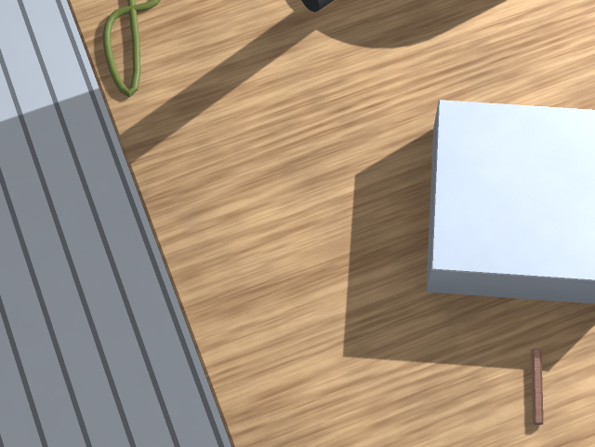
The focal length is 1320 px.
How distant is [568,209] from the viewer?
1011 millimetres

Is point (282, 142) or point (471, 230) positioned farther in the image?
point (282, 142)

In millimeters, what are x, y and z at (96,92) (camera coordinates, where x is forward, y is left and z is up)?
(2003, 304, 197)

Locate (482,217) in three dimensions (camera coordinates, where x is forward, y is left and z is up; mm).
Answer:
(1009, -141, 5)

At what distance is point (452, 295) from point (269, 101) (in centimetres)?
22.5

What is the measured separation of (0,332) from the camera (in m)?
1.86

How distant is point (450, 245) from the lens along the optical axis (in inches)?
39.41

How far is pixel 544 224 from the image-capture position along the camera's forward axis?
1.01 m

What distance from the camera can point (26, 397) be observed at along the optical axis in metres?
1.82

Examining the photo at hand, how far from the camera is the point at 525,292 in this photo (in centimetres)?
102.5

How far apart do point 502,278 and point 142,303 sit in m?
0.95

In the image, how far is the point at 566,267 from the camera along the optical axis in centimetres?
99.3

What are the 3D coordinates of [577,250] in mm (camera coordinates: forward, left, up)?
(998, -211, -20)

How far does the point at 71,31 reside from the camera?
204.4 centimetres

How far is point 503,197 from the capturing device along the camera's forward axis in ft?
3.33

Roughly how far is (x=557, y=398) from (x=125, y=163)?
1.07m

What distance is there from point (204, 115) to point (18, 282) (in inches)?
34.08

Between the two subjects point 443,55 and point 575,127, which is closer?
point 575,127

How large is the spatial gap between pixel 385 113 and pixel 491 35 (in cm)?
11.7

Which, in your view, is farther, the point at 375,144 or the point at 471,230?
the point at 375,144

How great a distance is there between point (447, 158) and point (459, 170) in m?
0.01
